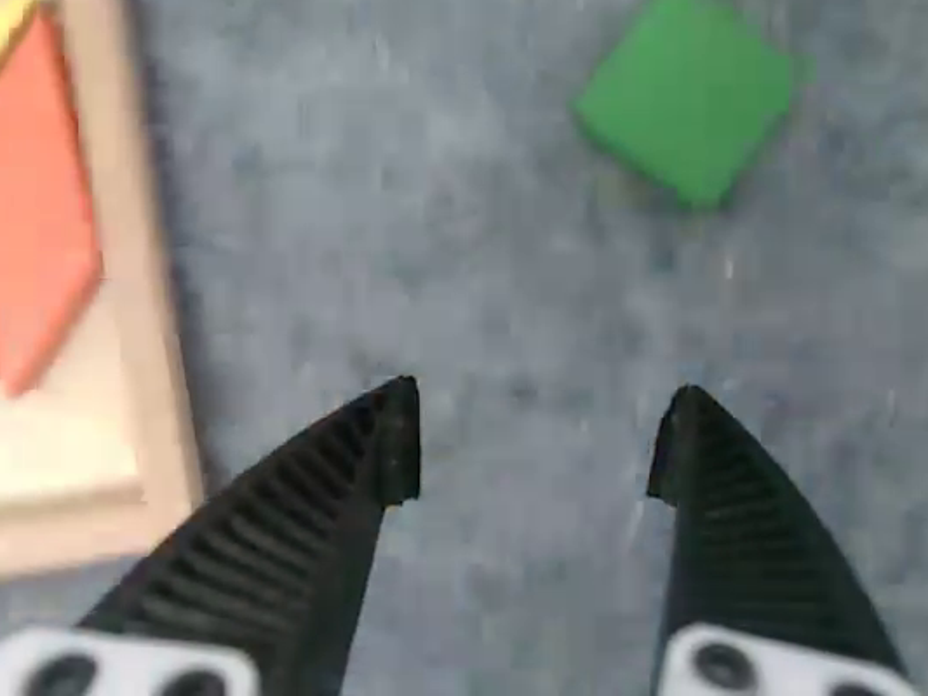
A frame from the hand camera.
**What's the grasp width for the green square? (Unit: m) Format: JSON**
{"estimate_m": 0.036}

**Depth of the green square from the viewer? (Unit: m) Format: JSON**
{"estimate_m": 0.160}

